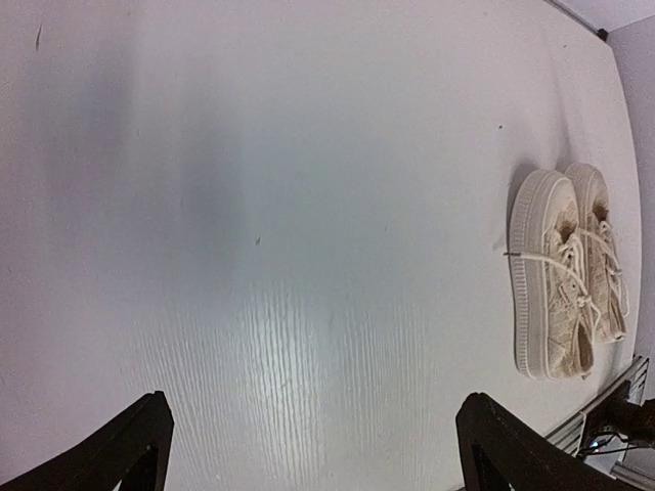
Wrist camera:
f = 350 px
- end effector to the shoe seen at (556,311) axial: 0.19 meters
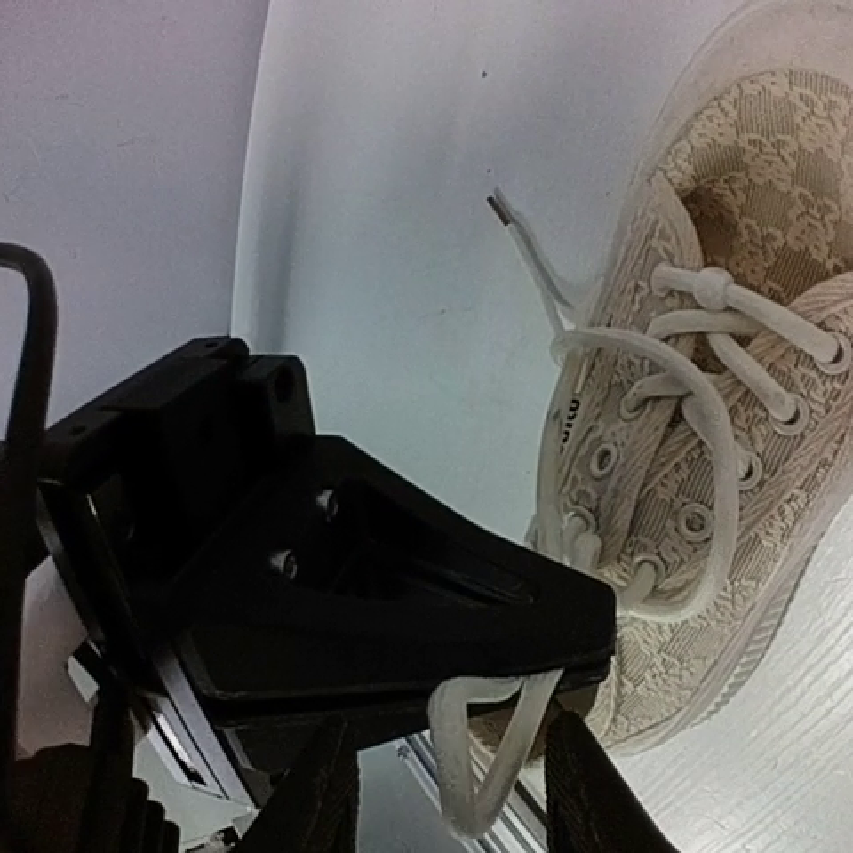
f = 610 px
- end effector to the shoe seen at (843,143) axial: 0.05 meters
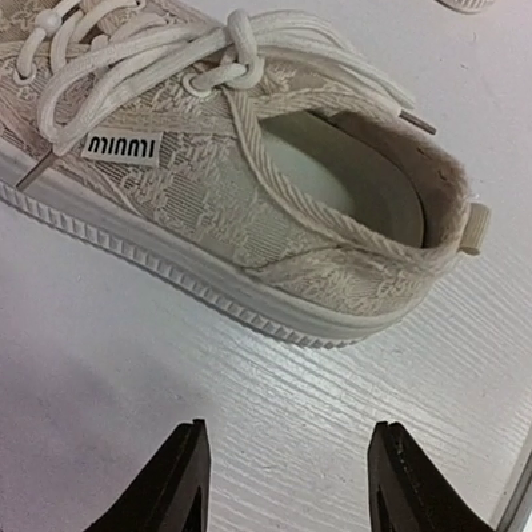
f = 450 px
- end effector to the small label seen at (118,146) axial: 0.06 meters
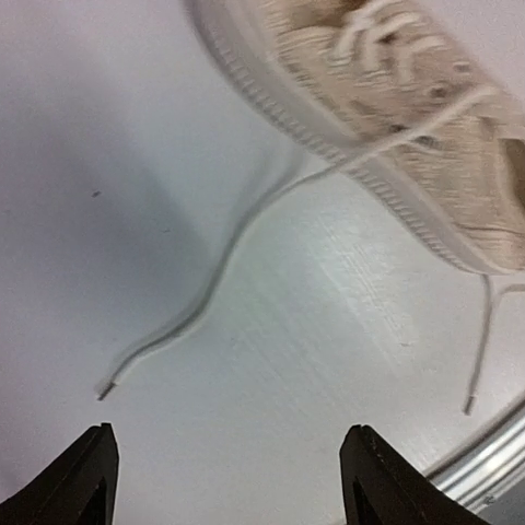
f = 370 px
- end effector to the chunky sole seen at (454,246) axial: 0.10 meters
